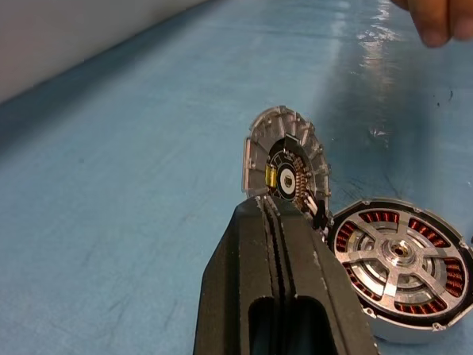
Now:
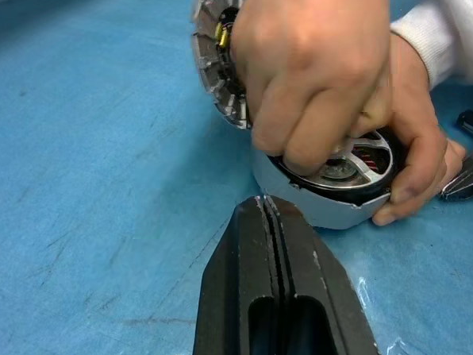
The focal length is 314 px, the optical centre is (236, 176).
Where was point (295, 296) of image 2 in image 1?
on the gripper
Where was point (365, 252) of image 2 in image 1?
hidden
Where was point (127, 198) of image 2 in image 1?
[176, 260]
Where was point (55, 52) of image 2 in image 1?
[106, 119]
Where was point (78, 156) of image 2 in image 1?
[131, 220]
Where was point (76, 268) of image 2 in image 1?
[135, 330]
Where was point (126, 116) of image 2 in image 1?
[171, 179]
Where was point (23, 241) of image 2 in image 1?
[89, 304]
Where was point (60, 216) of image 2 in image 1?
[119, 279]
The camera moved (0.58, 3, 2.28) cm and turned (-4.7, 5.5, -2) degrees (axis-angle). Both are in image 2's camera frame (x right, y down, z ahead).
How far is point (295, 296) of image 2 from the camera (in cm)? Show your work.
Same point in image 1: it moves with the camera, so can't triangulate
Depth ≈ 6.2 cm
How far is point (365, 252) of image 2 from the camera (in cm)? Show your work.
Same point in image 1: hidden, so can't triangulate
Depth ≈ 21.1 cm
